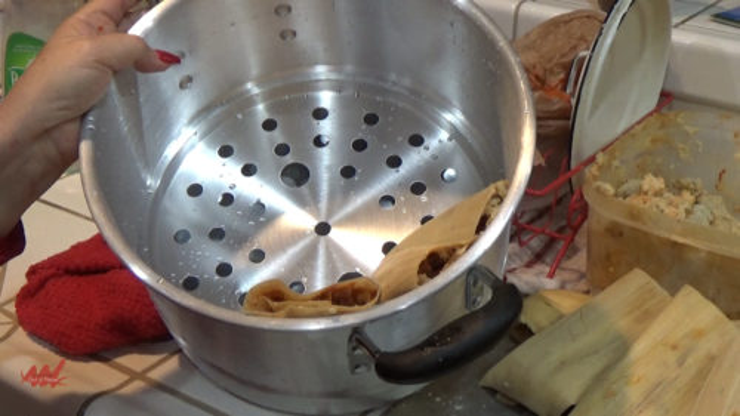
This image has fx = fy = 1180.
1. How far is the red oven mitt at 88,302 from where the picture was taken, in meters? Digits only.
0.987
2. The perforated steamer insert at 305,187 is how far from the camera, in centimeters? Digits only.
101.4
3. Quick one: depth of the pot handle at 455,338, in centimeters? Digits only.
77.7
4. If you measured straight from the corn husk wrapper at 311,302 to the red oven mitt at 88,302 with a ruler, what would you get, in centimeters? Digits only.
25.6
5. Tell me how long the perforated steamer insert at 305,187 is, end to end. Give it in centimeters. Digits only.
28.2
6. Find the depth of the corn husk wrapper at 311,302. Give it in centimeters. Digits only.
82.2
